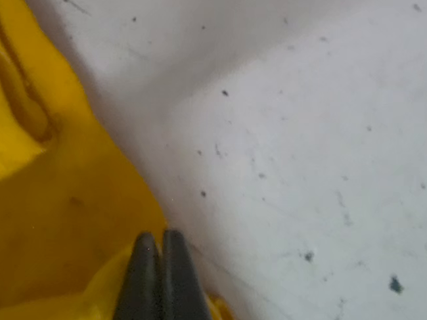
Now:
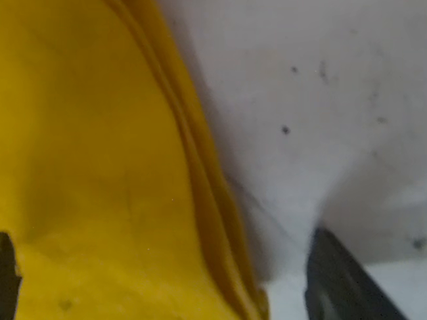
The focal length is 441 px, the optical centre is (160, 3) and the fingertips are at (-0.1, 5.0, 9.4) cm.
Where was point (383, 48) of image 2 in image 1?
[249, 128]
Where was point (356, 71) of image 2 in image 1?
[238, 148]
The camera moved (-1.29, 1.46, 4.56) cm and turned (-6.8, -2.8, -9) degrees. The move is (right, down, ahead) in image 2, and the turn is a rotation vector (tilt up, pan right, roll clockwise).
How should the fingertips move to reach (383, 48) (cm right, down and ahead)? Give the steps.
In image 1: (249, 128)
Lens distortion: small
Without the rotation = (249, 128) rotated by (6.8, 2.8, 9) degrees = (252, 88)
Parallax in x = 252 - 383 = -131 px
Pixels from centre = 252 - 160 = 92 px
Depth = (focal length × move right - pixels from centre × move ahead) / parallax = (441 × (-1.29) - 92 × 4.56) / (-131) = (-568.89 - 419.52) / (-131) = -988.41 / (-131) = 7.5 cm
Right of the camera = (x - centre x) × depth / focal length = (383 - 160) × 7.5 / 441 = 3.8 cm
Down from the camera = (y - centre y) × depth / focal length = (48 - 3) × 7.5 / 441 = 0.8 cm
From the fingertips = (right, down, depth) - fingertips = (3.8, 0.8, 7.5) - (-0.1, 5.0, 9.4) = (3.9, -4.2, -1.9) cm
Is that point where the fingertips would close? no
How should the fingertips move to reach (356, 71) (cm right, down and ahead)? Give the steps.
In image 1: (238, 148)
Lens distortion: small
Without the rotation = (238, 148) rotated by (6.8, 2.8, 9) degrees = (238, 105)
Parallax in x = 238 - 356 = -118 px
Pixels from centre = 238 - 160 = 78 px
Depth = (focal length × move right - pixels from centre × move ahead) / parallax = (441 × (-1.29) - 78 × 4.56) / (-118) = (-568.89 - 355.68) / (-118) = -924.57 / (-118) = 7.8 cm
Right of the camera = (x - centre x) × depth / focal length = (356 - 160) × 7.8 / 441 = 3.5 cm
Down from the camera = (y - centre y) × depth / focal length = (71 - 3) × 7.8 / 441 = 1.2 cm
From the fingertips = (right, down, depth) - fingertips = (3.5, 1.2, 7.8) - (-0.1, 5.0, 9.4) = (3.6, -3.8, -1.6) cm
Is that point where the fingertips would close? no
